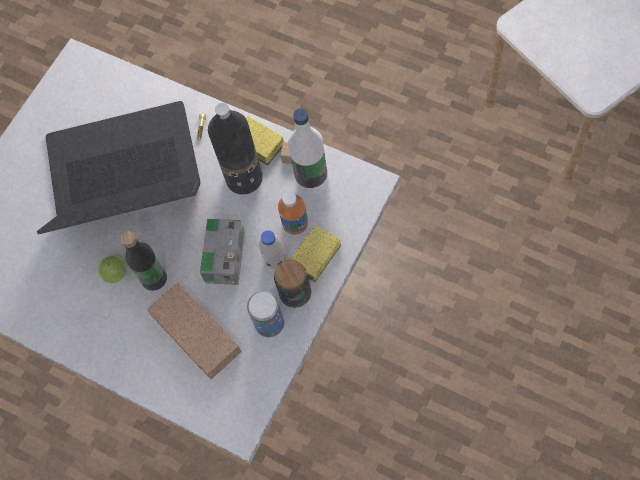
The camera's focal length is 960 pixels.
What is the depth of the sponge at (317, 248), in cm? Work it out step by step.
True span ≈ 9.4 cm
Opposite edges: (305, 267), (328, 233)
Span in the image = sqrt((328 - 305)^2 + (267 - 233)^2) = 41 px
Depth = focal length * true span / span in the image = 960 * 9.4 / 41 = 220.1 cm
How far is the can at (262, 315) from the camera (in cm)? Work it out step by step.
True span ≈ 6.2 cm
Opposite edges: (251, 319), (280, 309)
Span in the image = sqrt((280 - 251)^2 + (319 - 309)^2) = 31 px
Depth = focal length * true span / span in the image = 960 * 6.2 / 31 = 192.0 cm
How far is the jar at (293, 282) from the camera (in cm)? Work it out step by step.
True span ≈ 6.7 cm
Opposite edges: (277, 288), (308, 278)
Span in the image = sqrt((308 - 277)^2 + (288 - 278)^2) = 33 px
Depth = focal length * true span / span in the image = 960 * 6.7 / 33 = 194.9 cm
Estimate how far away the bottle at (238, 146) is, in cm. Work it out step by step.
True span ≈ 8.4 cm
Opposite edges: (216, 154), (253, 142)
Span in the image = sqrt((253 - 216)^2 + (154 - 142)^2) = 39 px
Depth = focal length * true span / span in the image = 960 * 8.4 / 39 = 206.8 cm
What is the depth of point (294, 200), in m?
2.071
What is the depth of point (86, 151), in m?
2.295
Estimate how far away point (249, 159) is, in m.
2.105
